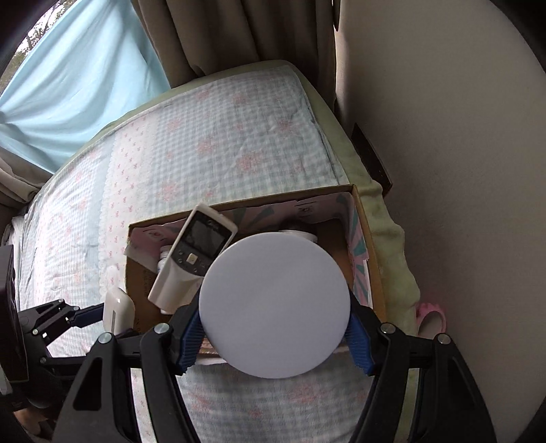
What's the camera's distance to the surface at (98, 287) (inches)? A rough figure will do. approx. 14 in
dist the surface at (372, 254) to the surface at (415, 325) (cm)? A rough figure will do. approx. 21 cm
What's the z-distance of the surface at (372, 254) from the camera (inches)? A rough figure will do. approx. 8 in
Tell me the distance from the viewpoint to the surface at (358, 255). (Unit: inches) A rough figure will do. approx. 9 in
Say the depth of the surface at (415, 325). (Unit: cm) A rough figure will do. approx. 27 cm
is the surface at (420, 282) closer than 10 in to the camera no
